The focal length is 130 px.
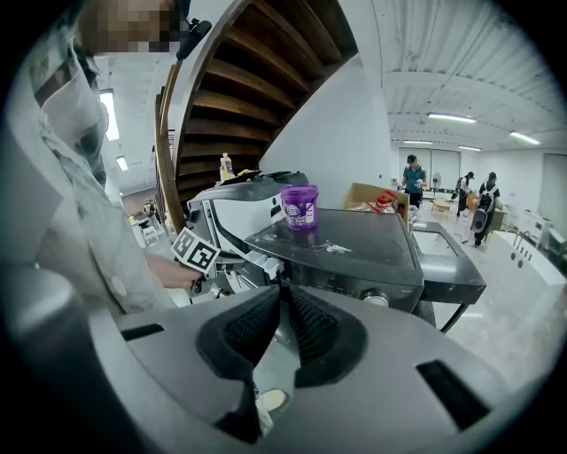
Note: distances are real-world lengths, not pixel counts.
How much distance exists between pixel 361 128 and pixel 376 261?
1626 millimetres

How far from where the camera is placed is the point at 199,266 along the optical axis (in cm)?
25.6

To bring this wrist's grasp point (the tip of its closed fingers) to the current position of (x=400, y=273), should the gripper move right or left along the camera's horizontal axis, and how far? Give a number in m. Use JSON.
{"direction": "right", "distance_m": 0.283}

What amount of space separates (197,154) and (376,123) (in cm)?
206.0

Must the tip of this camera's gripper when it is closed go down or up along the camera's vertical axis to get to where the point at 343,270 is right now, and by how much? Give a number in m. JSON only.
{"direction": "down", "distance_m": 0.067}

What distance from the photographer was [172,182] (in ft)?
4.147

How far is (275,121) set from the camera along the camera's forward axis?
1539 millimetres

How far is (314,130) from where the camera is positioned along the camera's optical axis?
4.881 ft

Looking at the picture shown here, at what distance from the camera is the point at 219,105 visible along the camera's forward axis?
36.27 inches

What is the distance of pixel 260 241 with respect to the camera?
508 millimetres

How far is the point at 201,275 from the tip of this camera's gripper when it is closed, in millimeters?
264

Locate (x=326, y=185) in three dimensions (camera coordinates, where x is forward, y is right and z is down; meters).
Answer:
(1.672, 0.543, -0.473)

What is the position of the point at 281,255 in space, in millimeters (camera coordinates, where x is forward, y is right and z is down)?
(400, -11, 104)

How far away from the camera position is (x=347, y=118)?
4.094 feet

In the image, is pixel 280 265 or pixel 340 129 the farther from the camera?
pixel 340 129

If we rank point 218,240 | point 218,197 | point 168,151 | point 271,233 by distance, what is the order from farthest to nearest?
point 168,151
point 218,240
point 218,197
point 271,233

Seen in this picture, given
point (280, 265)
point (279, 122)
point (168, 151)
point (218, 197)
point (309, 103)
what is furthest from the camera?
point (279, 122)

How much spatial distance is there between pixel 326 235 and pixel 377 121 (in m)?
1.682

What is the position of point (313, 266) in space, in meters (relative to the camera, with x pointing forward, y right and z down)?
(0.336, 0.074, 0.117)

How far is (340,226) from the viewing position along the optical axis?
0.555 meters

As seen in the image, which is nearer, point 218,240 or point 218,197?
point 218,197

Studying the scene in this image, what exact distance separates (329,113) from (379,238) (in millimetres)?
1663

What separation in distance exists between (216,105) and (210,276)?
1.407 metres

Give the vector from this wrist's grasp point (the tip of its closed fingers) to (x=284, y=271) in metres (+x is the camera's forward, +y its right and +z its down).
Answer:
(0.293, 0.007, 0.102)

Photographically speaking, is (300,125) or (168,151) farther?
(300,125)

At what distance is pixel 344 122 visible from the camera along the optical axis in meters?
1.288

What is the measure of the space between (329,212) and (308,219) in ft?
0.893
